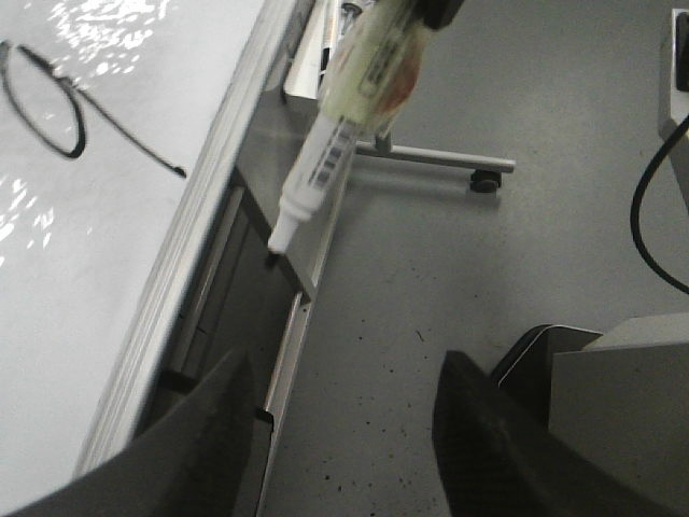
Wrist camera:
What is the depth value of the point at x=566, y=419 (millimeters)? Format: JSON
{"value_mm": 753}

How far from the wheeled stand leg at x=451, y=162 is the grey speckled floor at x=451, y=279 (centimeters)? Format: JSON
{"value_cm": 25.6}

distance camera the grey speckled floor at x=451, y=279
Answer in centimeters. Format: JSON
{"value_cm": 110.9}

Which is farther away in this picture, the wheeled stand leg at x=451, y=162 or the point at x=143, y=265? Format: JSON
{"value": "wheeled stand leg at x=451, y=162"}

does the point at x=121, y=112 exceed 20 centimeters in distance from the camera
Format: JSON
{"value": true}

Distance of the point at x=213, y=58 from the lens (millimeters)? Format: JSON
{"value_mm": 314}

